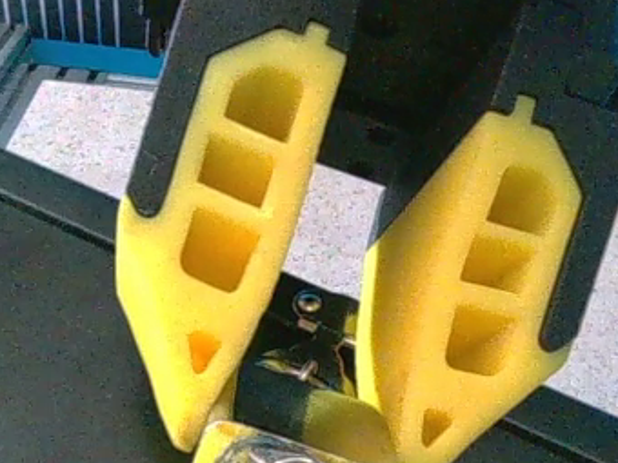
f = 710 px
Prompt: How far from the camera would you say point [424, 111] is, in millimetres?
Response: 149 millimetres

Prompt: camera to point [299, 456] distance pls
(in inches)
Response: 3.9 inches

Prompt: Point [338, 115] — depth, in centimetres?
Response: 15.5 centimetres

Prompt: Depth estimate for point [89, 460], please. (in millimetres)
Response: 135 millimetres

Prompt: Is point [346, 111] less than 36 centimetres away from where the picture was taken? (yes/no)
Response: yes

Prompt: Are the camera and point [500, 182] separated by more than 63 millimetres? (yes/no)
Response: yes

